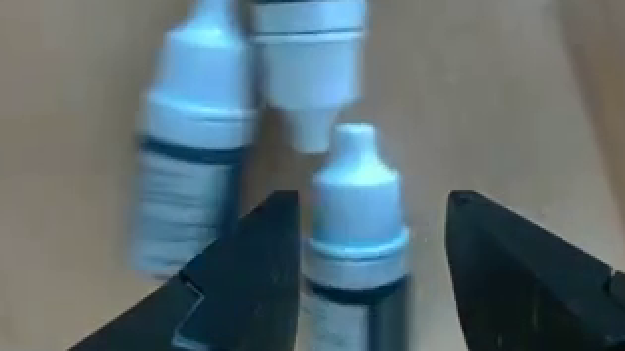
- Along the viewing direction, how far away is point (614, 298), in inches?
- about 2.8in
- What's the 3D distance point (532, 236) to point (125, 52), in inches?
- about 3.0in
- I'd like to know which is nearer the camera: point (58, 60) or point (532, 236).
- point (532, 236)
- Estimate the distance between the camera and point (50, 88). [inches]
- about 4.7in
- From the camera's point of view, which is nearer: point (125, 52) or point (546, 244)?
- point (546, 244)
